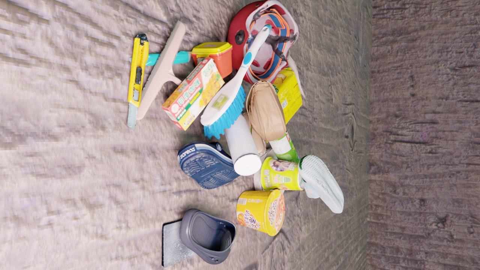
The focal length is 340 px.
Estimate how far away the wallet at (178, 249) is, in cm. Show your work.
Edges: (164, 223), (179, 262)
Real size across the view ≈ 9.9 cm
Size in the image = √((179 - 164)² + (262 - 223)²) = 42 px
Depth = focal length · real size / size in the image = 340 · 9.9 / 42 = 80.1 cm
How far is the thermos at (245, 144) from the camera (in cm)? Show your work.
Edges: (235, 120), (253, 174)
Real size across the view ≈ 14.6 cm
Size in the image = √((253 - 235)² + (174 - 120)²) = 57 px
Depth = focal length · real size / size in the image = 340 · 14.6 / 57 = 87.1 cm
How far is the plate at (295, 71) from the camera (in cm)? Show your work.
Edges: (287, 55), (305, 97)
Real size across the view ≈ 17.2 cm
Size in the image = √((305 - 287)² + (97 - 55)²) = 46 px
Depth = focal length · real size / size in the image = 340 · 17.2 / 46 = 127.1 cm
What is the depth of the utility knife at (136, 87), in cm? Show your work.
Edges: (143, 33), (129, 126)
Real size across the view ≈ 18.9 cm
Size in the image = √((143 - 129)² + (126 - 33)²) = 94 px
Depth = focal length · real size / size in the image = 340 · 18.9 / 94 = 68.4 cm
